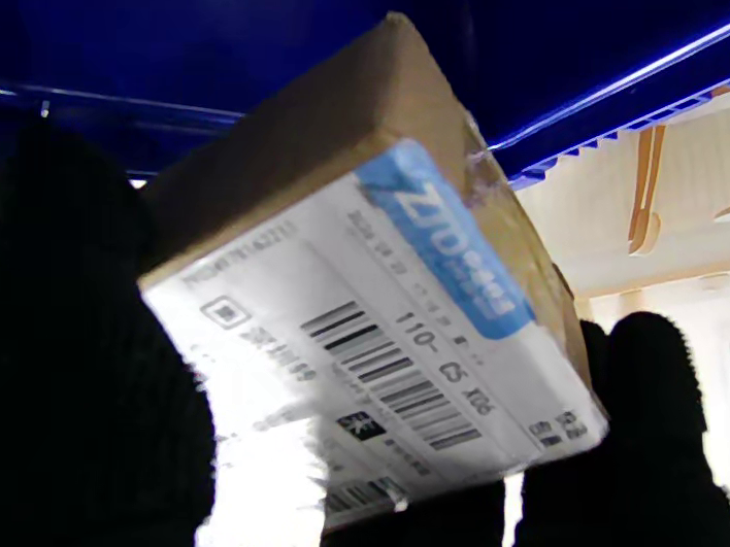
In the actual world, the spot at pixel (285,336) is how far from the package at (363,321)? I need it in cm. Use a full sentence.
The real-world distance between the spot at pixel (285,336) and the package at (363,321) is approximately 1.4 cm.
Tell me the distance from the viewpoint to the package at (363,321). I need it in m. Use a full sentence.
Measured from the camera, the package at (363,321) is 0.092 m away.
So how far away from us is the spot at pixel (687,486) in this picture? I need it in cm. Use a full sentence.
Seen from the camera, the spot at pixel (687,486) lies at a depth of 9.9 cm.
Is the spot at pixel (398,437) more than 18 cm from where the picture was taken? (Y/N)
N
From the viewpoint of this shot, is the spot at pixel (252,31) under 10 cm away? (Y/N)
N
